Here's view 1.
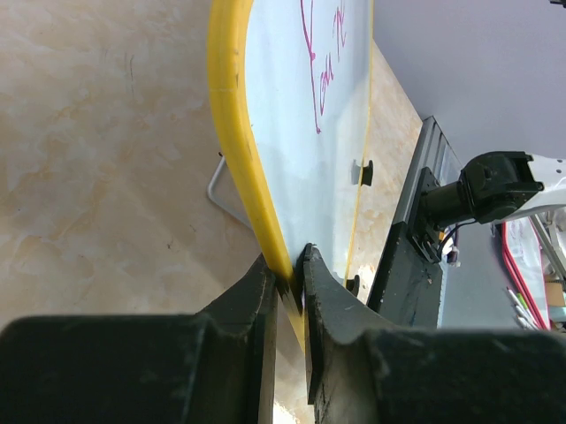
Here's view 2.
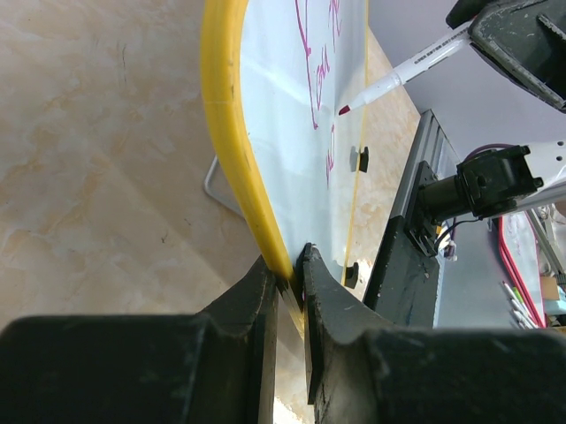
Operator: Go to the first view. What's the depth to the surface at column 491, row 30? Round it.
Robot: approximately 63cm
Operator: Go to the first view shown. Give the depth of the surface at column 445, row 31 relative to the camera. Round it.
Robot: approximately 66cm
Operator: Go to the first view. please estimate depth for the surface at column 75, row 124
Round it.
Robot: approximately 21cm
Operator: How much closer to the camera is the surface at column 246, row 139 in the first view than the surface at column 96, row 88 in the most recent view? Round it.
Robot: 15cm
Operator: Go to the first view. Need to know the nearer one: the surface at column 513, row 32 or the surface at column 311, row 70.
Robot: the surface at column 311, row 70
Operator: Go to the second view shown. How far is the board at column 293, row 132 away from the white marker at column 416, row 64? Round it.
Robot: approximately 11cm
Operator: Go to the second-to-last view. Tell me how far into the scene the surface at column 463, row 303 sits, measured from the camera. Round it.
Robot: approximately 56cm
